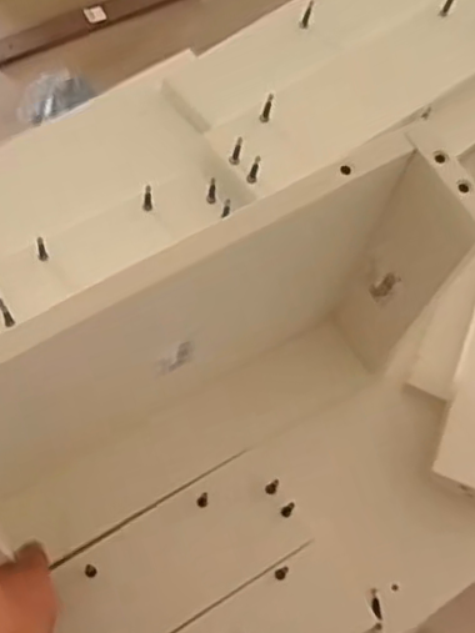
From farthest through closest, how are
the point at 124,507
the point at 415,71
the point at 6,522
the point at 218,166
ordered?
the point at 415,71, the point at 218,166, the point at 124,507, the point at 6,522

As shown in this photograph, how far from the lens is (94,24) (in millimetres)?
2054

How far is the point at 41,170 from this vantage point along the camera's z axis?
82.3 cm

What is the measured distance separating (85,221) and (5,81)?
1.40 metres

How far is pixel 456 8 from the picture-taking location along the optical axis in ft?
3.12

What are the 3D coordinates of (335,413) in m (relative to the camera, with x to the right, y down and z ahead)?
(0.097, 0.098, 0.785)

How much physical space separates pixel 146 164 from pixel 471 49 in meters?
0.39

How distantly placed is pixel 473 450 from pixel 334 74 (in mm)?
431

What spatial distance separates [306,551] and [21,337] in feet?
1.10

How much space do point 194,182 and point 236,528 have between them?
0.35 metres

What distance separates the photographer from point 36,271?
2.443 ft

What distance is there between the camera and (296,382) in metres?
0.80

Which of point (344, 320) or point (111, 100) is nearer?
point (344, 320)

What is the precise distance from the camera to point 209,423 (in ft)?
2.56

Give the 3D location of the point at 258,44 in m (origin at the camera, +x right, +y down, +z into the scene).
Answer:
(0.021, -0.291, 0.909)

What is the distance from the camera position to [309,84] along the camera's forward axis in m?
0.87

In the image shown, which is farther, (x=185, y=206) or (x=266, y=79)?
(x=266, y=79)

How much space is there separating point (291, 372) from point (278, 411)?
4.1cm

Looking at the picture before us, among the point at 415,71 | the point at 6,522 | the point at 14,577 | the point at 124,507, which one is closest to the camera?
the point at 14,577

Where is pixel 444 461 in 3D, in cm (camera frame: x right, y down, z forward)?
(18.0, 12.7, 68.4)

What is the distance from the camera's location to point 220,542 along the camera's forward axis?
659 millimetres

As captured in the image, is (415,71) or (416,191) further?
(415,71)

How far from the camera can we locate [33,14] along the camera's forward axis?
219.1cm
